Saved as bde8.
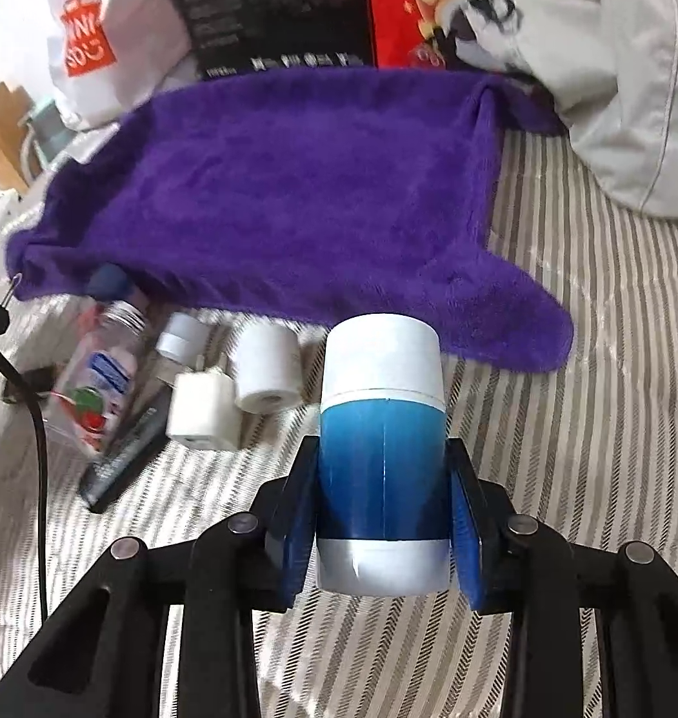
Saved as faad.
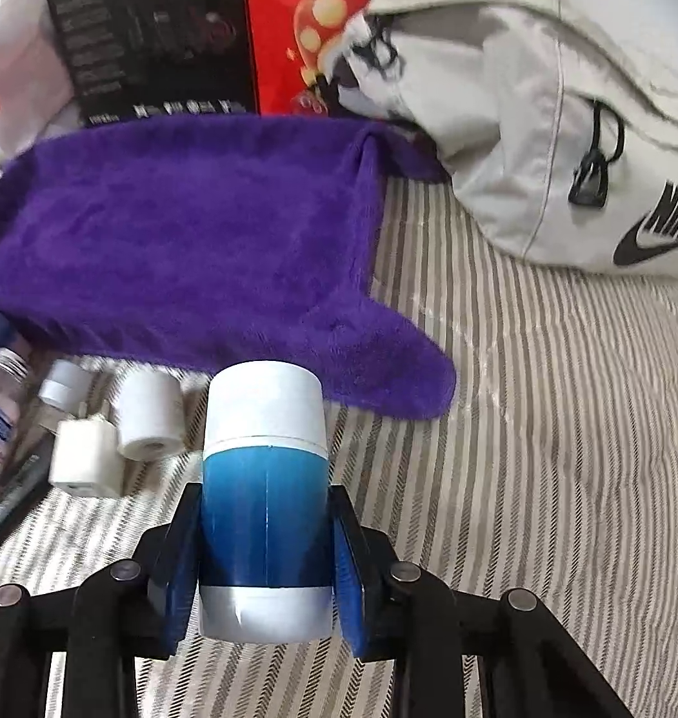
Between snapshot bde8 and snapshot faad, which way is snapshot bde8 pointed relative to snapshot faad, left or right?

left

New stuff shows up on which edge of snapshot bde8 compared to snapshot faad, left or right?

left

